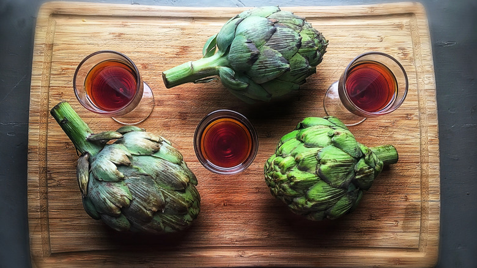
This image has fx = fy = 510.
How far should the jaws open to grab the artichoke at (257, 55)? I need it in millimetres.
90
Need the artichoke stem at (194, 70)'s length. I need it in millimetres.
67
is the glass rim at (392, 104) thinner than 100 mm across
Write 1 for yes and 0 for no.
1
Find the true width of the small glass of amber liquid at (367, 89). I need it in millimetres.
64
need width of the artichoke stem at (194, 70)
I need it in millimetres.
20
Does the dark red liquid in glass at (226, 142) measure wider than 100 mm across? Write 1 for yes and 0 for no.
0
